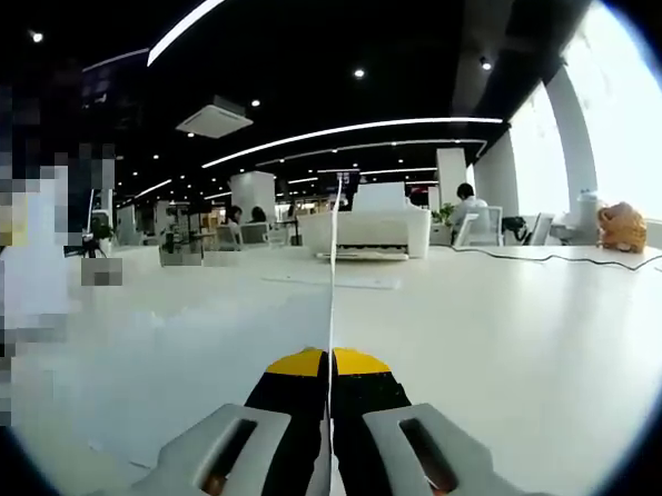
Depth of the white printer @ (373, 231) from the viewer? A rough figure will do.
The z-distance from the camera to the white printer @ (373, 231) is 73 centimetres.
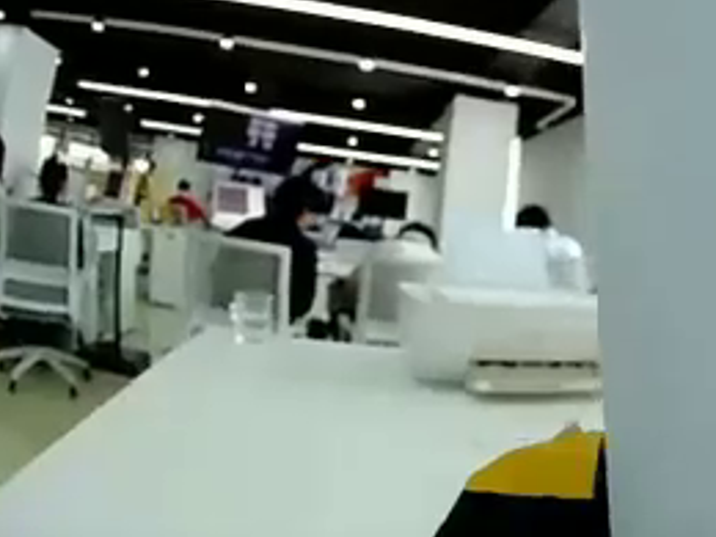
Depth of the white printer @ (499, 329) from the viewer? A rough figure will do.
The z-distance from the camera to the white printer @ (499, 329) is 93 centimetres.
